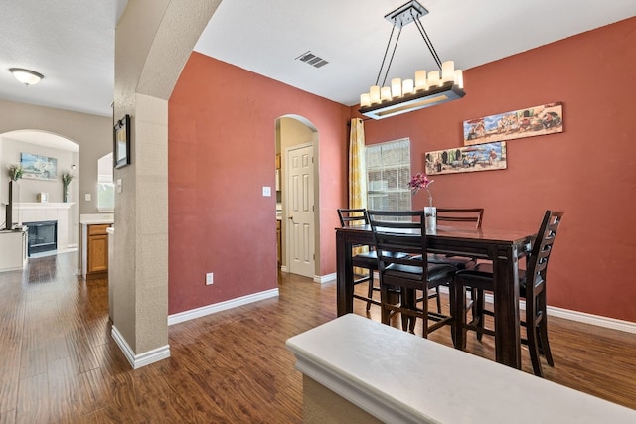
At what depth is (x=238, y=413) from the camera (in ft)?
5.38

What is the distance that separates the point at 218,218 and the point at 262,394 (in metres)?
1.96

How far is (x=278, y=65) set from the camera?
342 cm

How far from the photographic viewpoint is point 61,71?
3.63 meters

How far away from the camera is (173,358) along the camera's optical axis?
2.22 m

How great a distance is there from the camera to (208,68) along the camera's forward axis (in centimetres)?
320

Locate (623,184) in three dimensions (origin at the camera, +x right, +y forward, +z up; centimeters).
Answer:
(272, 264, 25)

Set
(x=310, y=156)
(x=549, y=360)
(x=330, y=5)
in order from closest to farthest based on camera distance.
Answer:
1. (x=549, y=360)
2. (x=330, y=5)
3. (x=310, y=156)

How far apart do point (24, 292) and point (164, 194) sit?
11.0 feet

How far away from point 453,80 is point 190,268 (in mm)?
2920

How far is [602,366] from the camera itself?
205 centimetres

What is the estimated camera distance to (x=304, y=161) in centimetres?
473

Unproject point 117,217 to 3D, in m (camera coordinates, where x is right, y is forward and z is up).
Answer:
(-1.71, 2.53, -0.05)

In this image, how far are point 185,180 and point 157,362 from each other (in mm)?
1670

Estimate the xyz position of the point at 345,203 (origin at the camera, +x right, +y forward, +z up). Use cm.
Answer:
(44, 484, 15)

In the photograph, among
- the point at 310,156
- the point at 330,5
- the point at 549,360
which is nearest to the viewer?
the point at 549,360

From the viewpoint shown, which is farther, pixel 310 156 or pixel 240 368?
pixel 310 156

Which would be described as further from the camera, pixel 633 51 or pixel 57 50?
pixel 57 50

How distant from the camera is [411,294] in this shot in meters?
2.53

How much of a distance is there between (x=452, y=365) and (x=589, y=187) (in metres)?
3.24

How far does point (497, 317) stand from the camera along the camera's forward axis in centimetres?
186

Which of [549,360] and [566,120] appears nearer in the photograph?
[549,360]

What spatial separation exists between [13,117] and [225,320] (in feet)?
15.8
